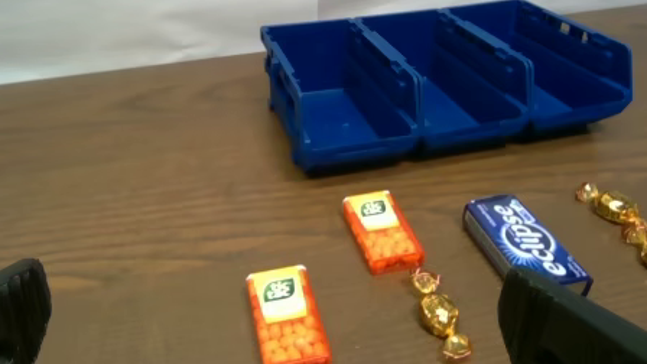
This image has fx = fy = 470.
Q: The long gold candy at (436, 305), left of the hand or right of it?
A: right
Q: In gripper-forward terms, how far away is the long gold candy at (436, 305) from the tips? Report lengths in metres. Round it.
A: 0.13 metres along the approach axis.
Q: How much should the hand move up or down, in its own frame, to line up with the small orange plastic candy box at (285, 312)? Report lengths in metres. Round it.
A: For the arm to point straight at the small orange plastic candy box at (285, 312), its up/down shift in gripper coordinates is 0.15 metres down.
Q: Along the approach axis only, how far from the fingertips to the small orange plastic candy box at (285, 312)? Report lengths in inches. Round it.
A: The small orange plastic candy box at (285, 312): 5 inches.
